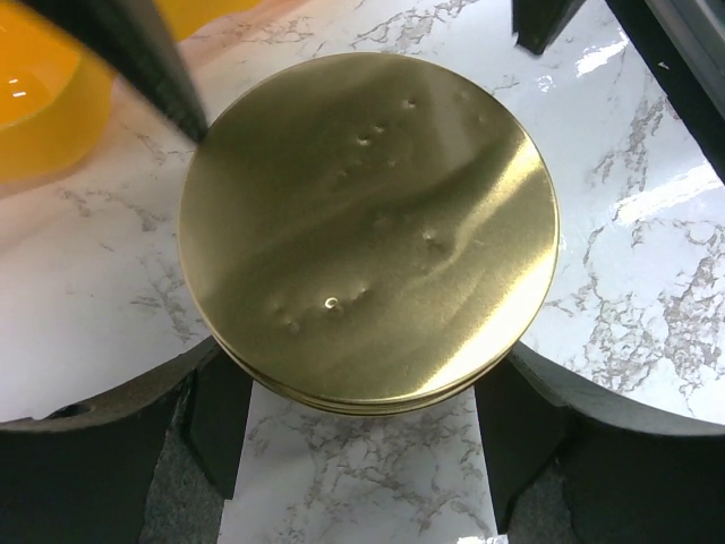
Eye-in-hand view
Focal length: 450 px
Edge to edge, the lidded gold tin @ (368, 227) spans 8.1 cm.
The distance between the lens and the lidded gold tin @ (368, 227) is 9.2 cm.
